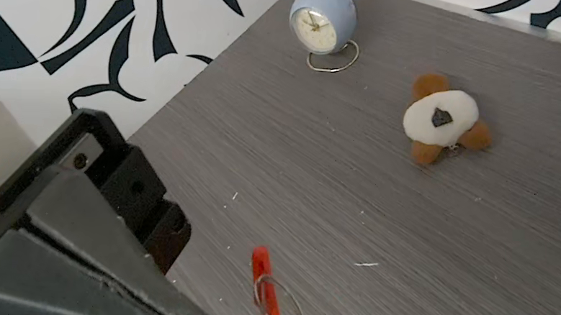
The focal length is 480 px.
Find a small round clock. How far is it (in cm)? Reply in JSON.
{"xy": [320, 10], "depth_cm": 62.8}
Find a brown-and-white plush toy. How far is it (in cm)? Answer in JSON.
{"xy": [440, 118], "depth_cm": 51.2}
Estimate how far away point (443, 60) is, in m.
0.608
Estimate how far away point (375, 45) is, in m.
0.677
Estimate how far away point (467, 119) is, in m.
0.505
